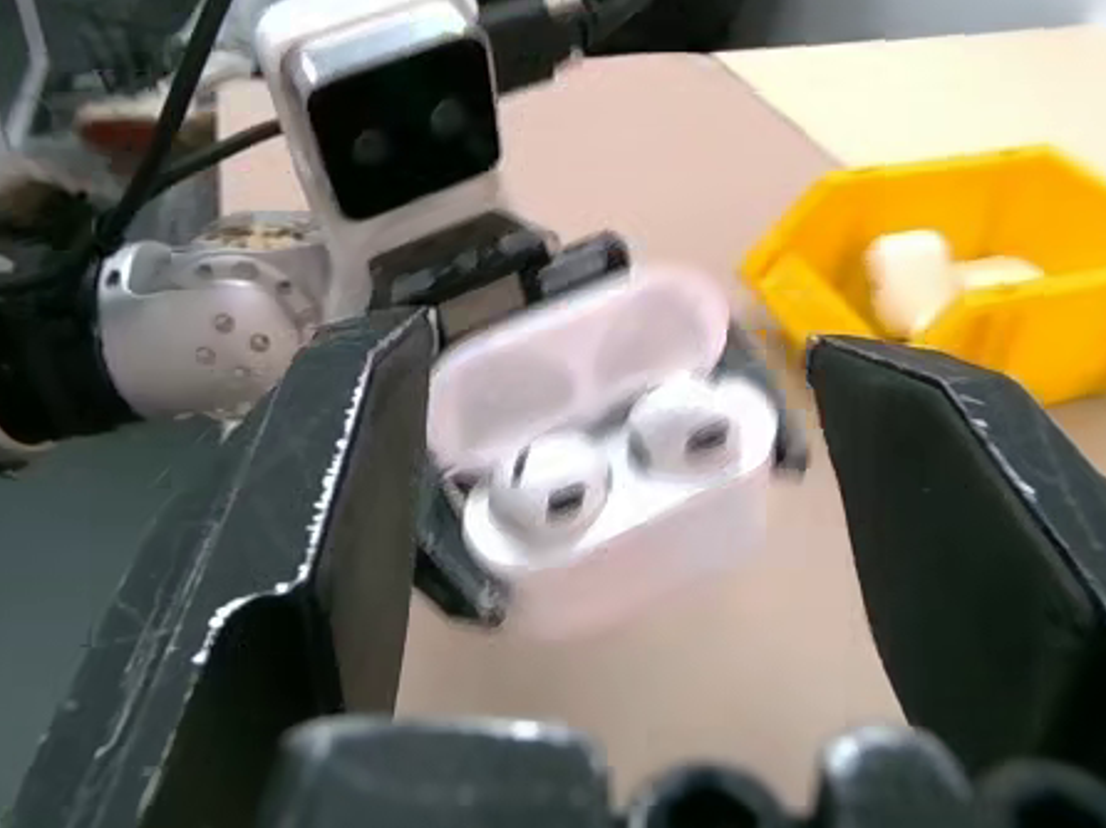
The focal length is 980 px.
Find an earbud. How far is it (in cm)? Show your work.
Position in the image: (680, 427)
Edges: (628, 427), (737, 427)
Size in the image = 737 - 628 = 109 px
Actual size ≈ 2.0 cm
Depth = focal length * actual size / size in the image = 980 * 2.0 / 109 = 18.0 cm
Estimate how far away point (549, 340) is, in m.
0.185
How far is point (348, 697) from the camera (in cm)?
6.5
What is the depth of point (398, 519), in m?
0.078
